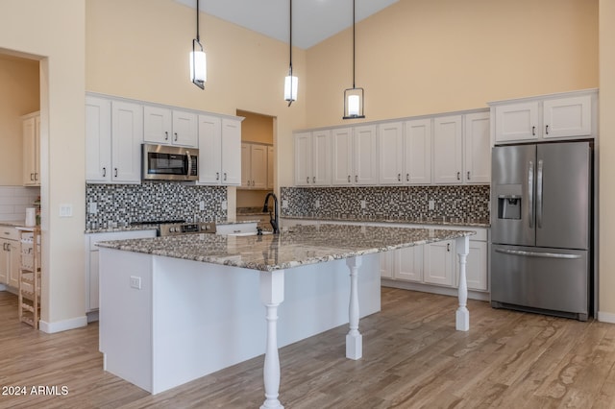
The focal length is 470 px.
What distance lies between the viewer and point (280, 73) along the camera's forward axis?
7.20 m

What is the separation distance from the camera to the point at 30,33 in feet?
13.3

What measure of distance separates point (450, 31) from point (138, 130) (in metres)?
4.13

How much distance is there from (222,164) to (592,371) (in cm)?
446

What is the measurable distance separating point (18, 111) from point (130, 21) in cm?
216

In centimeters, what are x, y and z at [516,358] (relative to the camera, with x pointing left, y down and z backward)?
(-156, 115, -349)

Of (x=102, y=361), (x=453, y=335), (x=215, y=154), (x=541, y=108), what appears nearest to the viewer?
(x=102, y=361)

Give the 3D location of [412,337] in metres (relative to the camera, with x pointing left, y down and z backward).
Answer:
(-0.90, 1.14, -4.01)

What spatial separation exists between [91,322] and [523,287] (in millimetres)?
4369

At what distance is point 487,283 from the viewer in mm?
5285

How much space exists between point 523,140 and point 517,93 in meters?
0.93

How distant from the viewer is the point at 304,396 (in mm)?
2842

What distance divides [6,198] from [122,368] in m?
4.21

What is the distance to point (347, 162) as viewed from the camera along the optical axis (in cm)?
686

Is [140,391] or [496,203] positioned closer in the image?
[140,391]

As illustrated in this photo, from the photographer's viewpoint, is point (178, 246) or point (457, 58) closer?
point (178, 246)

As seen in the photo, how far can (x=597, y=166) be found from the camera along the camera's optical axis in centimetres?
459

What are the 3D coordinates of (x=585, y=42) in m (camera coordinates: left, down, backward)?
(-3.07, -1.78, -5.15)

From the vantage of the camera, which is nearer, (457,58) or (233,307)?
(233,307)

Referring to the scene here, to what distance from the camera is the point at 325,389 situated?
2938mm

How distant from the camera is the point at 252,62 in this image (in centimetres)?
677

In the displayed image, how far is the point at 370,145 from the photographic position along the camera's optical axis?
6.60 m

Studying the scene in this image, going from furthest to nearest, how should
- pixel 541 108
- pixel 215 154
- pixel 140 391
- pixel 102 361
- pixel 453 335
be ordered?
1. pixel 215 154
2. pixel 541 108
3. pixel 453 335
4. pixel 102 361
5. pixel 140 391
